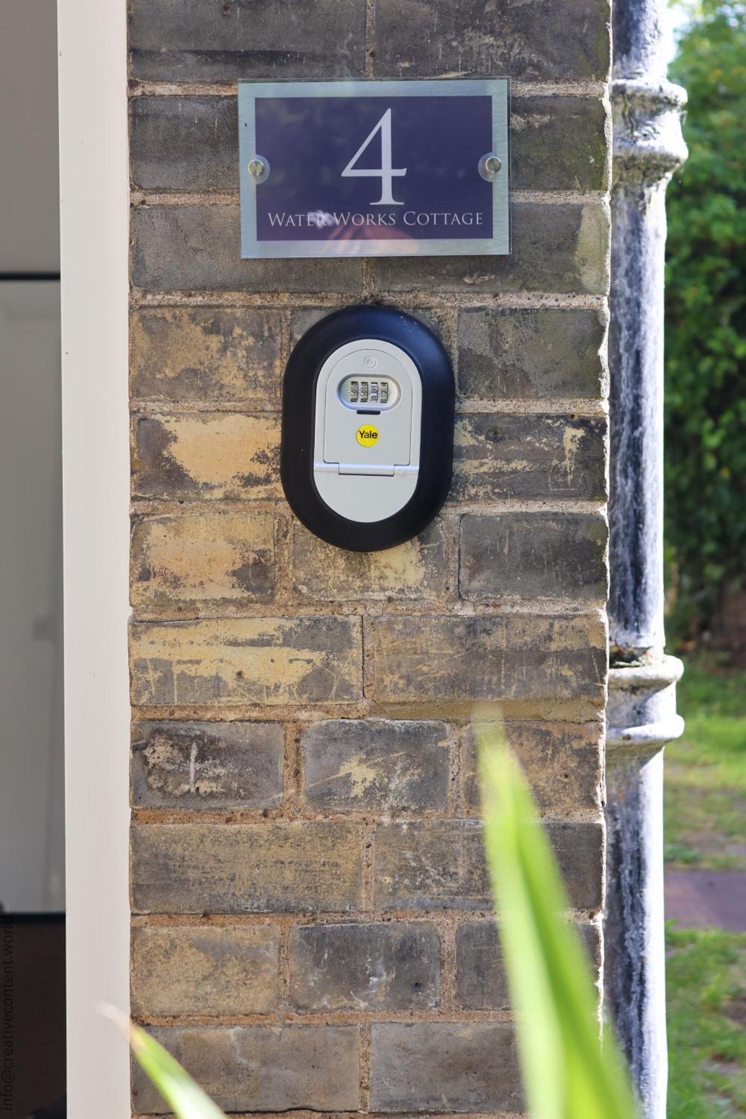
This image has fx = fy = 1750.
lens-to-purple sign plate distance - 1.3 metres
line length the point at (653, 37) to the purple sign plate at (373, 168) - 0.5 metres
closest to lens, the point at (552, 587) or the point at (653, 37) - the point at (552, 587)
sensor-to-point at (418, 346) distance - 1.3 metres
